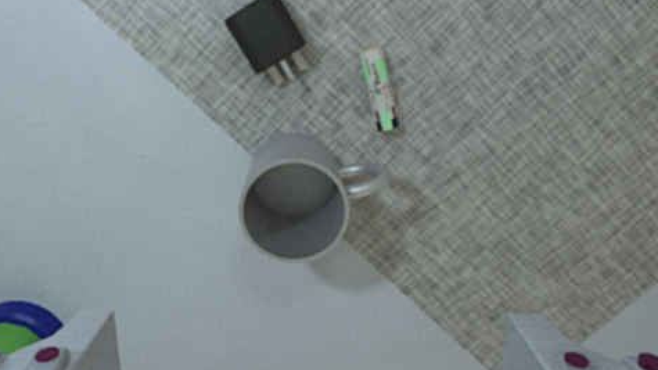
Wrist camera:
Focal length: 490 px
The gripper should point straight at the plug. How far must it move in each in-plane direction? Roughly is fine. Answer in a sentence. Answer: Relative to where the gripper currently aims, the plug lies 3 centimetres left and 7 centimetres up.
Which is nearer to the fingertips of the gripper, pixel (592, 67) or the battery? Answer in a sentence. Answer: Between the battery and pixel (592, 67), the end-of-arm tool is nearest to the battery.
For a student exercise: find the displacement, in the gripper frame, from the fingertips to pixel (212, 345). Roughly is fine. Answer in a sentence. Answer: The three-part move needed to put the fingertips on pixel (212, 345) is 9 centimetres left, 21 centimetres down and 29 centimetres forward.
